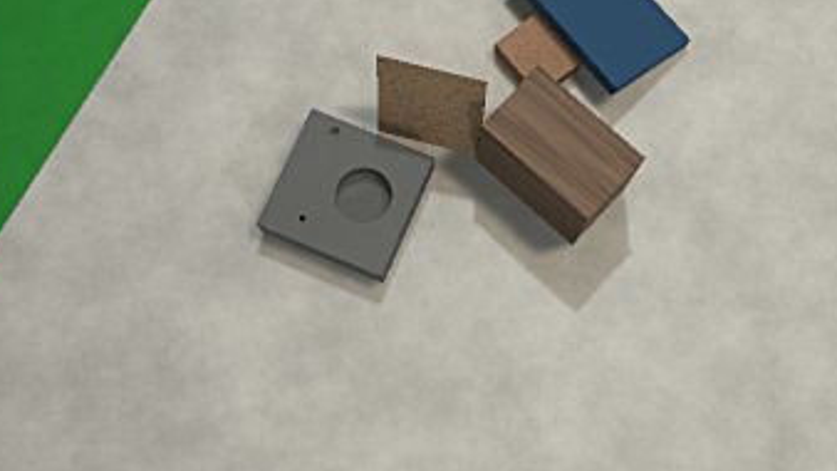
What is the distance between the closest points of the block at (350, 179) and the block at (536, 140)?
0.031 metres

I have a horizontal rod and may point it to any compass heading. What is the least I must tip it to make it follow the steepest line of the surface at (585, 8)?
17°

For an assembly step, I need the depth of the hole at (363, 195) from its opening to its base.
0.012 metres

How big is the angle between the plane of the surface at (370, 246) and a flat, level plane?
0°

